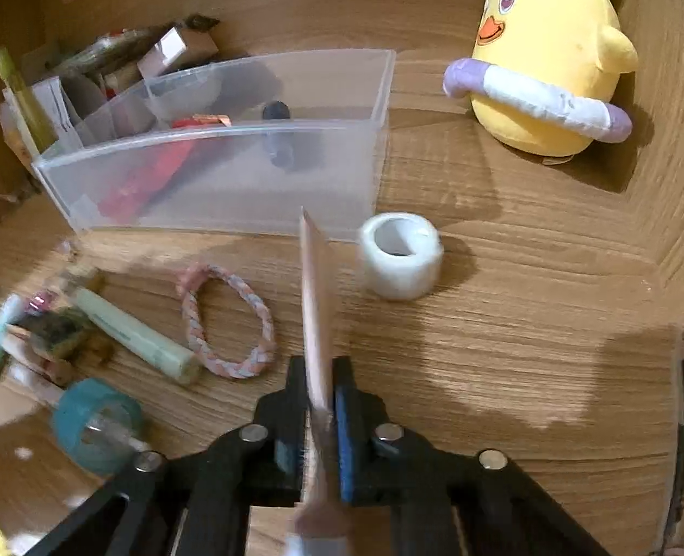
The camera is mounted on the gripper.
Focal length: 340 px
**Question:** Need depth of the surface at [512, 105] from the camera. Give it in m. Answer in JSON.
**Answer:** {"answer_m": 0.176}

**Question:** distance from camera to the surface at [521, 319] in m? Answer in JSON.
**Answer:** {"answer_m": 0.148}

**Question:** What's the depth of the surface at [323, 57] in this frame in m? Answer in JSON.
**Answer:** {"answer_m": 0.238}

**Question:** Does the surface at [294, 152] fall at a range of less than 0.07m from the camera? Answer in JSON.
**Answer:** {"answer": false}

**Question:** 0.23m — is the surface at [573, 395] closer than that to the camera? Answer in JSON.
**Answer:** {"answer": true}

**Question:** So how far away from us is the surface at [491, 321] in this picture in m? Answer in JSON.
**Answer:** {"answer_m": 0.149}

